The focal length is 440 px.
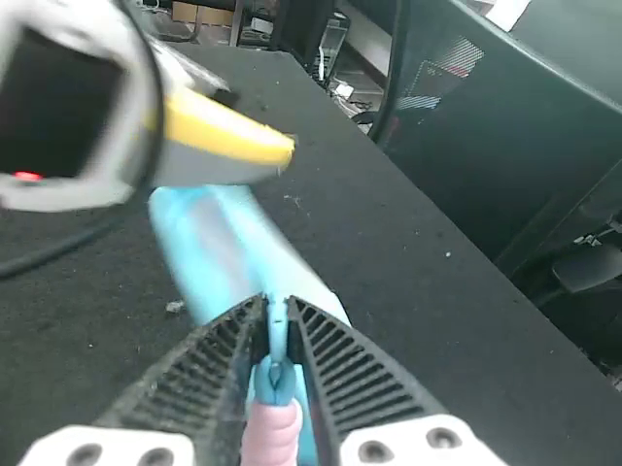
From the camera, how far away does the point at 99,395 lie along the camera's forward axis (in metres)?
0.270

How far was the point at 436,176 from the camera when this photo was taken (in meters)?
0.775

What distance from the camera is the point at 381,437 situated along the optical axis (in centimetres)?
7.6

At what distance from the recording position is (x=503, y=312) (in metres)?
0.450

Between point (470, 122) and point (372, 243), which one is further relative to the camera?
point (470, 122)

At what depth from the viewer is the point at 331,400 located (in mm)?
89

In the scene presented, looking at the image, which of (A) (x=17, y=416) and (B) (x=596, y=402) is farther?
(B) (x=596, y=402)

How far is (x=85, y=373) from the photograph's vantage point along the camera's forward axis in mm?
276

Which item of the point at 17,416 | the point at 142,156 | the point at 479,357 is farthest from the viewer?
the point at 479,357

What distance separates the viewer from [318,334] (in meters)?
0.112

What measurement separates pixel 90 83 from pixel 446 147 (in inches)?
28.38

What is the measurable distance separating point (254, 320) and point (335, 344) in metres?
0.024

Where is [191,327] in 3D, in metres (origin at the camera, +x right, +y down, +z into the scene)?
(-0.082, 0.072, 0.320)

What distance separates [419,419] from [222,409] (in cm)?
3.8

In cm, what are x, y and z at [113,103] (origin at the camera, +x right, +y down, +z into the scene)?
(-4.2, -2.8, 9.7)

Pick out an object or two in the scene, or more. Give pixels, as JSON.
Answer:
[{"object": "pouch", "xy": [219, 256]}]

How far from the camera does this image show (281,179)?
1.553 ft

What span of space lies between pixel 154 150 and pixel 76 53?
0.026 m
